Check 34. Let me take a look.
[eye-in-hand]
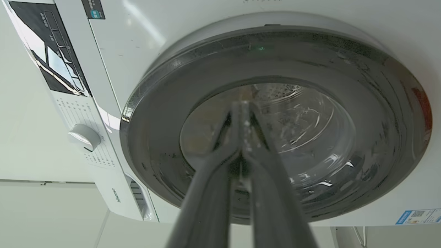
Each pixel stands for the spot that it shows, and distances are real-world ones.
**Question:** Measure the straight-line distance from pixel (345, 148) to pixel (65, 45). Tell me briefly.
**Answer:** Pixel (345, 148) and pixel (65, 45) are 505 millimeters apart.

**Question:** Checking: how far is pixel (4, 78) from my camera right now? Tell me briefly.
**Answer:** Measured from the camera, pixel (4, 78) is 1294 millimeters away.

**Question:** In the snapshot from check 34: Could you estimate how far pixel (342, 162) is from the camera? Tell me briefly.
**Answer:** Measured from the camera, pixel (342, 162) is 528 millimeters away.

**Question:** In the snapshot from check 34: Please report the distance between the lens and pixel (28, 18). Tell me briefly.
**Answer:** Along the camera's viewing axis, pixel (28, 18) is 386 millimeters out.

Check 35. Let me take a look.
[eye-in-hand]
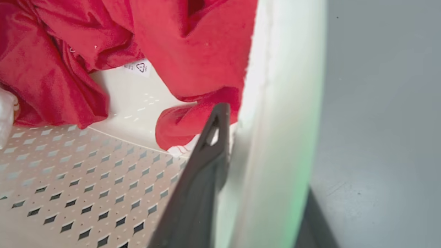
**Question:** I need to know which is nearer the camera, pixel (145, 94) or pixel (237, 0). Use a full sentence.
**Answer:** Measured from the camera, the closer of pixel (145, 94) and pixel (237, 0) is pixel (237, 0).

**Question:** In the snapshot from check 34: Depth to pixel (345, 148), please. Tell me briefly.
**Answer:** The camera sees pixel (345, 148) at a depth of 505 millimeters.

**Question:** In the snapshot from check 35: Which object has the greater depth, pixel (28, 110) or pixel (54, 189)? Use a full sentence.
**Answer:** Out of pixel (28, 110) and pixel (54, 189), the one further from the camera is pixel (28, 110).

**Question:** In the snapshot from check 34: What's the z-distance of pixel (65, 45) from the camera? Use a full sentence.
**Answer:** From where the picture was taken, pixel (65, 45) is about 405 millimeters away.

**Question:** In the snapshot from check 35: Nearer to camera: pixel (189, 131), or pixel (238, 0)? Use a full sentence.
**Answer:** Of pixel (189, 131) and pixel (238, 0), the camera is closer to pixel (238, 0).

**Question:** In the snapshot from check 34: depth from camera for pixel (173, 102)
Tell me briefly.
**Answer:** Pixel (173, 102) has a depth from the camera of 395 millimeters.

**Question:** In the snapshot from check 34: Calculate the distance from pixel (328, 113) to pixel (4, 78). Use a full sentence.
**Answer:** Measured in 3D, the distance from pixel (328, 113) to pixel (4, 78) is 1474 millimeters.

